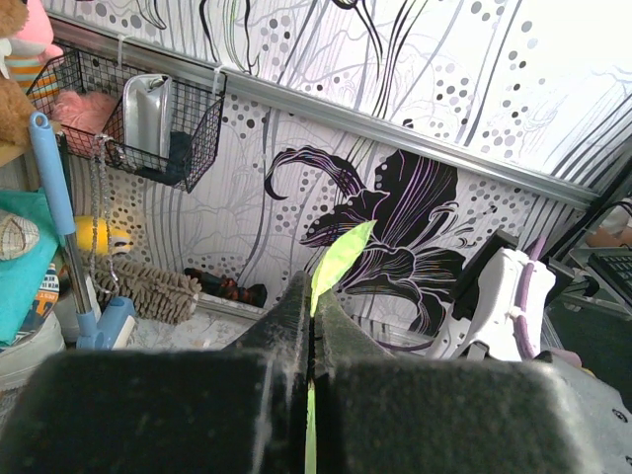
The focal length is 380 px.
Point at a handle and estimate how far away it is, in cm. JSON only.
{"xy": [42, 135], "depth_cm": 43.6}
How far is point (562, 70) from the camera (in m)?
0.562
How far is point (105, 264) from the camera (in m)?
0.739
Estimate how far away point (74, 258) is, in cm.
52.7
